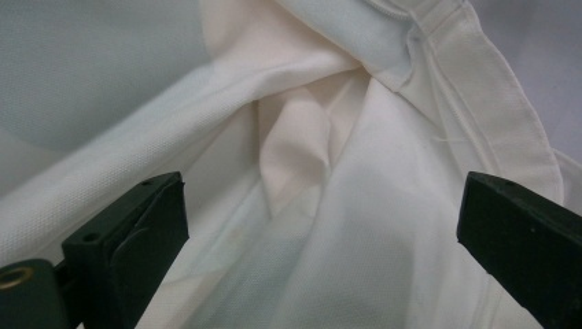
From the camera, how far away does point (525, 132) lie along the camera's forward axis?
13.3 centimetres

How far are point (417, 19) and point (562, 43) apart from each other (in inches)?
8.85

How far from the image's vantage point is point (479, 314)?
0.389 ft

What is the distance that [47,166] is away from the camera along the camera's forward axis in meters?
0.117

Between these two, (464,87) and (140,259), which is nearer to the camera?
(140,259)

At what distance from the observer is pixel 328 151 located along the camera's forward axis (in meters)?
0.153

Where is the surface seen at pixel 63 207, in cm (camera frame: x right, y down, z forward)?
(-7.1, 1.4, 9.3)

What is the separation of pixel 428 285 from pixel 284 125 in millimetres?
101

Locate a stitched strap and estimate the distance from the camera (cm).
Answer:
(494, 103), 14.0 cm

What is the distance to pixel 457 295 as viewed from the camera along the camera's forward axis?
0.397ft

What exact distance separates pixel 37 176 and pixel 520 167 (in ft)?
0.670

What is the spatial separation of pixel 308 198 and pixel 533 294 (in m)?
0.090

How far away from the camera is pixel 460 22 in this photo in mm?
139

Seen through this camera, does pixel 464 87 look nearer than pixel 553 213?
No

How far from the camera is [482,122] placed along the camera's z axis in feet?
0.479

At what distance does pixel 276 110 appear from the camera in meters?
0.163

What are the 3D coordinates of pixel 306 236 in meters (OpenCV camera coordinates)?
(0.007, 0.030, 0.124)

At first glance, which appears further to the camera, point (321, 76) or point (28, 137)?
point (321, 76)
